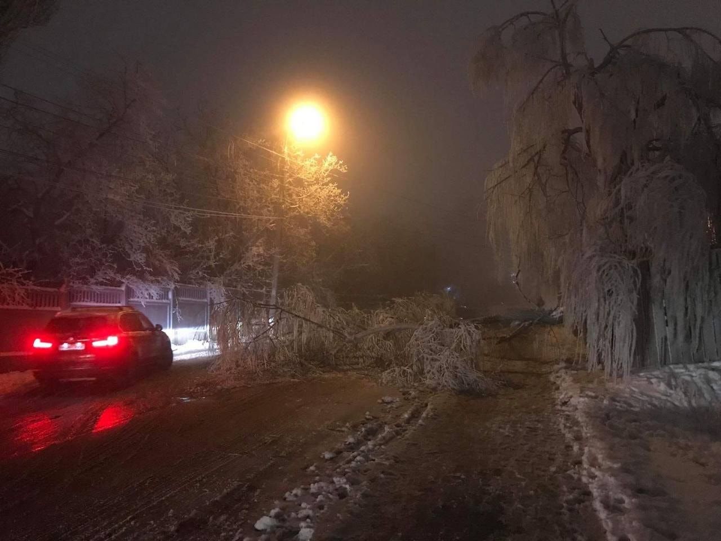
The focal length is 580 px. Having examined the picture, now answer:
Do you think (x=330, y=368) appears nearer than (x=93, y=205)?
Yes

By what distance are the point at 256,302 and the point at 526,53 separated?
7429 mm

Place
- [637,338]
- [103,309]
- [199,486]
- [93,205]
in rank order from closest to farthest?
[199,486] < [637,338] < [103,309] < [93,205]

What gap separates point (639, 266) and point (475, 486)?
5.68 meters

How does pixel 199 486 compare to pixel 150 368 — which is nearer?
pixel 199 486

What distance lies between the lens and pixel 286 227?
23484mm

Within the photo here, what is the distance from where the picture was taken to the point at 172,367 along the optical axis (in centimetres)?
1388

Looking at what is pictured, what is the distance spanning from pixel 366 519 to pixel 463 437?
2784mm

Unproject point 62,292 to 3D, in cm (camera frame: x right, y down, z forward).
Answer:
(-802, 58, 1551)

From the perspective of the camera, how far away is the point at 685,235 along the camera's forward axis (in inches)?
308

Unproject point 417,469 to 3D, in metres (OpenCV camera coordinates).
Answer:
(0.55, 1.94, 5.64)

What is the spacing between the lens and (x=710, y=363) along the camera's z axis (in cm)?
874

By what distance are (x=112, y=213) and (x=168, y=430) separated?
10675mm

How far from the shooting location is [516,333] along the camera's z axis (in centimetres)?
1235

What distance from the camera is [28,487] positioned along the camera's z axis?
5.32 m

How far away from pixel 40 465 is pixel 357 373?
703cm

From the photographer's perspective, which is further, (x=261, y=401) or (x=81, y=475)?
(x=261, y=401)

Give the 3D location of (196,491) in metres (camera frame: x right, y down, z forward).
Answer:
(-1.44, 1.94, 5.05)

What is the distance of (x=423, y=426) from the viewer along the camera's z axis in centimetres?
747

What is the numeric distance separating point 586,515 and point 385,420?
3.68 meters

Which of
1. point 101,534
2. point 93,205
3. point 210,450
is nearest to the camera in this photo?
point 101,534

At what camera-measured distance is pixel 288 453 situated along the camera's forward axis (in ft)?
20.4

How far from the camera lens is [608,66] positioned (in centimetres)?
989
